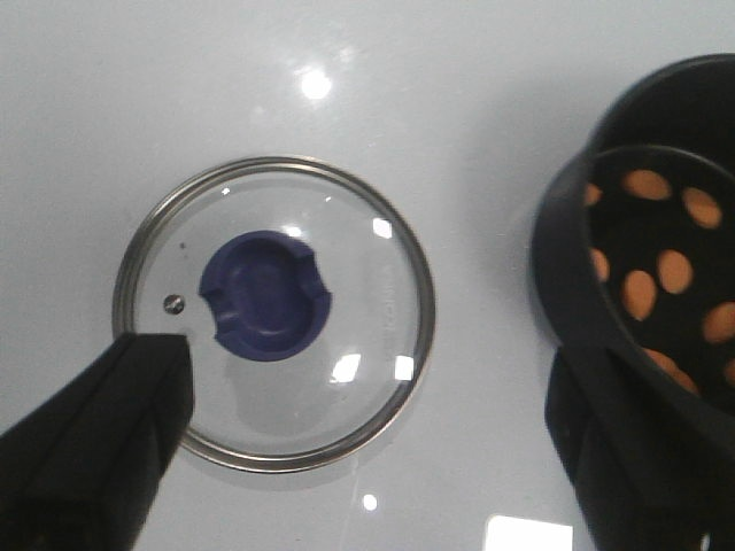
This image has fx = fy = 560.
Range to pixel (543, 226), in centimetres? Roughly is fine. roughly 31 cm
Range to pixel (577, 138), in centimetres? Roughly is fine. roughly 35 cm
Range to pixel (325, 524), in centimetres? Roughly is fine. roughly 29 cm
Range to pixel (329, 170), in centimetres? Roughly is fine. roughly 32 cm
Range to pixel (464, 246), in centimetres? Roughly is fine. roughly 33 cm
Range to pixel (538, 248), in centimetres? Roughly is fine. roughly 32 cm
